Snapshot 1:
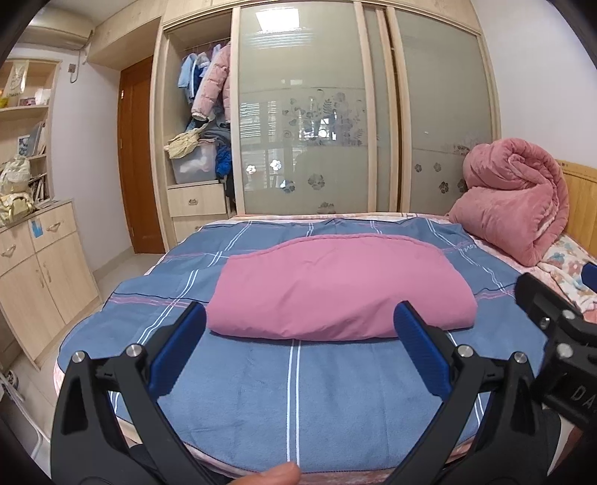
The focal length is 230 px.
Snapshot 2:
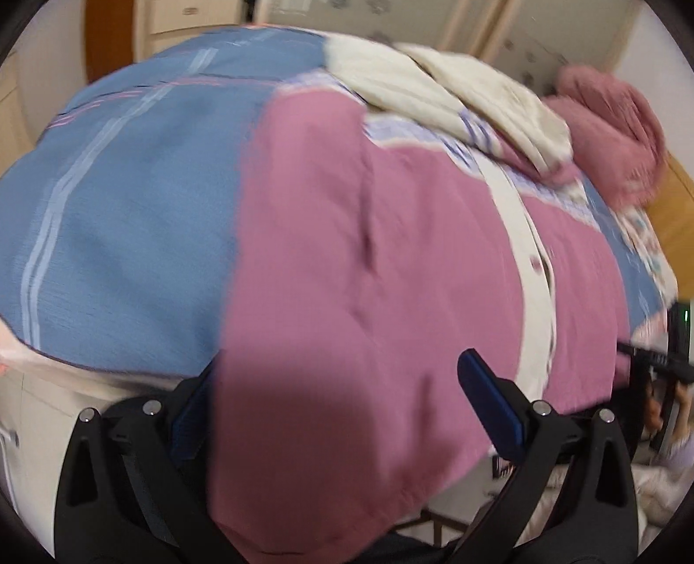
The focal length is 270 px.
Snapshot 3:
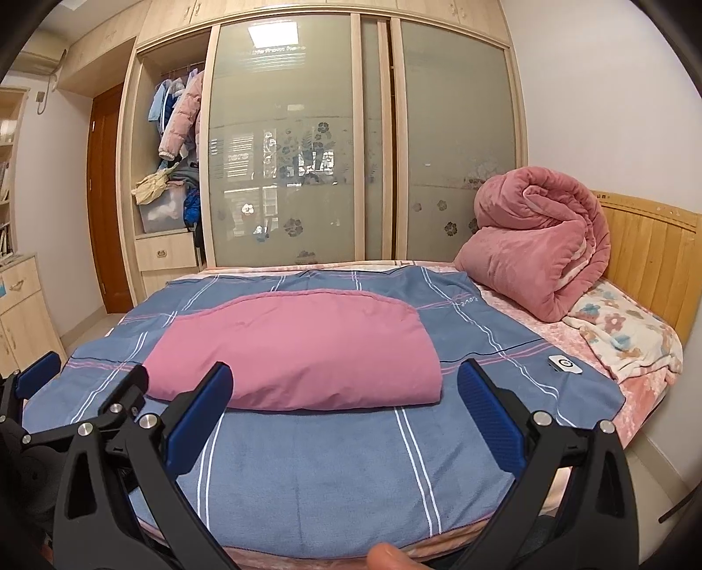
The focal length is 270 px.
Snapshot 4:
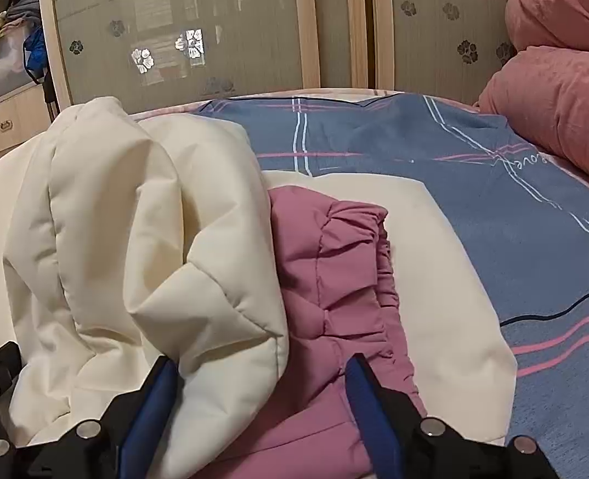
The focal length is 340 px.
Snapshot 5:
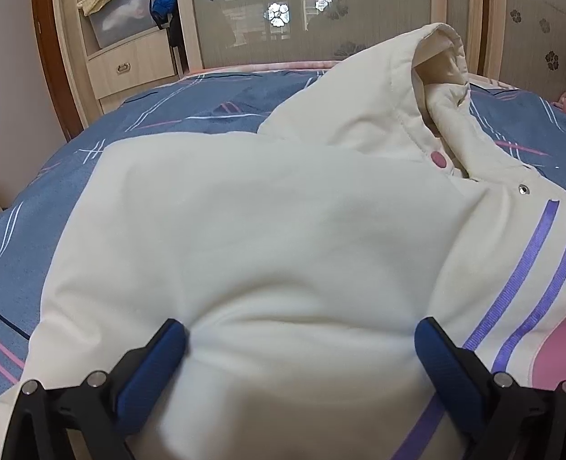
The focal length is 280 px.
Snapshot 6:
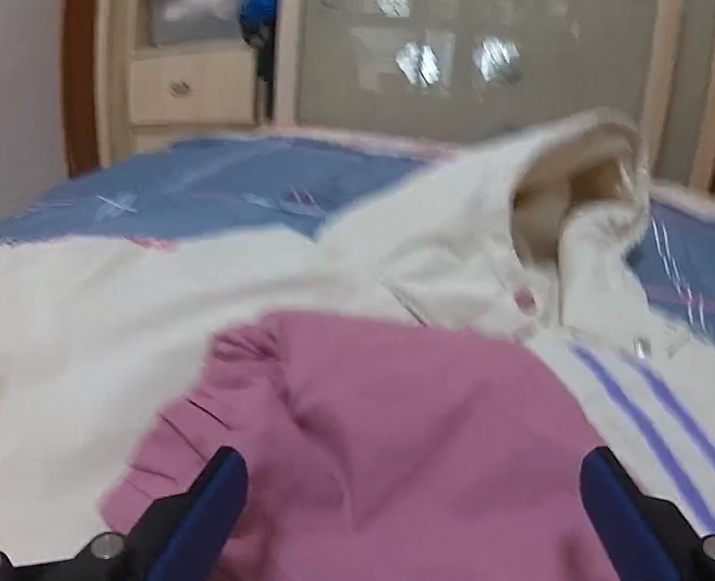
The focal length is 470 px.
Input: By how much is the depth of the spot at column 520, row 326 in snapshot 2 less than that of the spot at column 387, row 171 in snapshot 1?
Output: 44.2 inches.
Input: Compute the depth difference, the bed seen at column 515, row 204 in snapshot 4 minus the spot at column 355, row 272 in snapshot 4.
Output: 7.9 inches.
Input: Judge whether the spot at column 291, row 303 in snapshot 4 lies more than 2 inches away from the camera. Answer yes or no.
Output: Yes.
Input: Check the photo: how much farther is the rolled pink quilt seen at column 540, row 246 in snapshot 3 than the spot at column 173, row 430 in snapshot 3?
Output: 26.4 inches.
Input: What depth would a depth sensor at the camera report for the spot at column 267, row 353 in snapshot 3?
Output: 17.4 inches.
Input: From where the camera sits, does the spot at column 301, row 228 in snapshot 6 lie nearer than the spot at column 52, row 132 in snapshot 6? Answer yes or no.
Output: Yes.
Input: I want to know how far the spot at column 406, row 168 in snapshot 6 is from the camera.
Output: 26.4 inches.
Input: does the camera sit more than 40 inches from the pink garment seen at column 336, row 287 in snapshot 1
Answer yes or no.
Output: No.
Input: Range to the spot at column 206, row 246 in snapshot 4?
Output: 4.0 inches.
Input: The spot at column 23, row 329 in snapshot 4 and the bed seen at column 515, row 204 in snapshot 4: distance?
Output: 17.7 inches.
